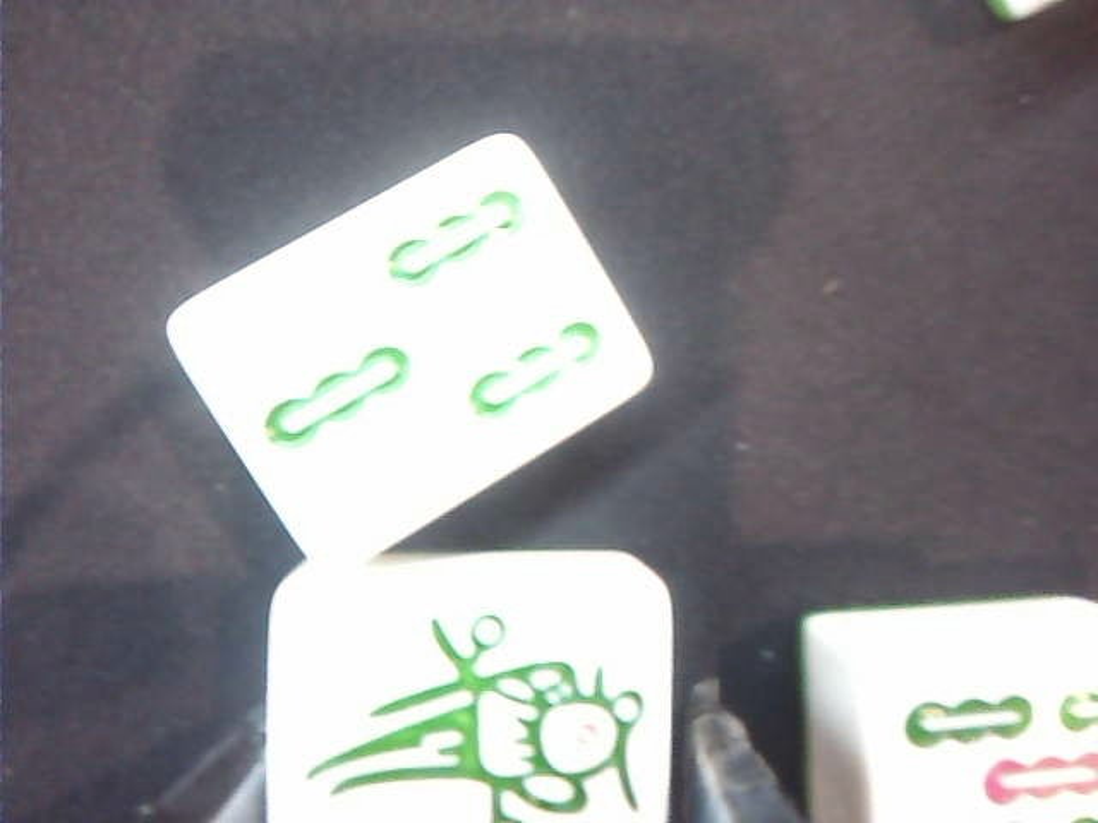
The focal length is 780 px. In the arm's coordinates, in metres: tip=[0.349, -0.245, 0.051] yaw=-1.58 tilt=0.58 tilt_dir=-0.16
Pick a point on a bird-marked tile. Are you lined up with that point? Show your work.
Bird-marked tile: pixel (474, 703)
Where the gripper would land: (487, 725)
Error right in the picture ≈ -0.002 m
Error up in the picture ≈ 0.006 m
Picture right, in the arm's axes = (cos(yaw), sin(yaw)) = (cos(-1.58), sin(-1.58)) = (-0.009, -1.000)
Picture up, in the arm's axes = (-sin(yaw), cos(yaw)) = (1.000, -0.009)
Move = error right × picture right + error up × picture up = -0.002 × (-0.009, -1.000) + 0.006 × (1.000, -0.009) = (0.006, 0.002) m
Goal = tip + move = (0.349, -0.245) + (0.006, 0.002) = (0.355, -0.243) m
Distance to move = √(0.006² + 0.002²) = 0.006 m
Lined up (within 0.02 m)? 0.006 < 0.02, so yes
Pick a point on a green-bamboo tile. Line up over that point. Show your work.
Green-bamboo tile: pixel (412, 345)
Where the gripper would land: (487, 725)
Error right in the picture ≈ -0.010 m
Error up in the picture ≈ 0.044 m
Picture right, in the arm's axes = (cos(yaw), sin(yaw)) = (cos(-1.58), sin(-1.58)) = (-0.009, -1.000)
Picture up, in the arm's axes = (-sin(yaw), cos(yaw)) = (1.000, -0.009)
Move = error right × picture right + error up × picture up = -0.010 × (-0.009, -1.000) + 0.044 × (1.000, -0.009) = (0.044, 0.010) m
Goal = tip + move = (0.349, -0.245) + (0.044, 0.010) = (0.393, -0.235) m
Distance to move = √(0.044² + 0.010²) = 0.045 m
Already lined up (within 0.02 m)? 0.045 ≥ 0.02, so no
